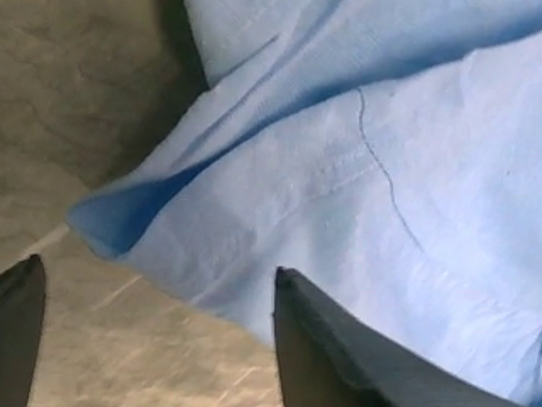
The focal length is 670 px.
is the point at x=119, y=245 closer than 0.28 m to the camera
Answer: Yes
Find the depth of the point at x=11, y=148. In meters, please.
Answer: Around 0.148 m.
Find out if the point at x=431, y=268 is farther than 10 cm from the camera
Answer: Yes
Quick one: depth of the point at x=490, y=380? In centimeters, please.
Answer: About 31.3 cm.
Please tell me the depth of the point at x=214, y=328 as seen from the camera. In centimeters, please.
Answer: 21.9 cm from the camera.
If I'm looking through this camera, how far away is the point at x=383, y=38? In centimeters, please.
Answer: Approximately 16.4 cm.
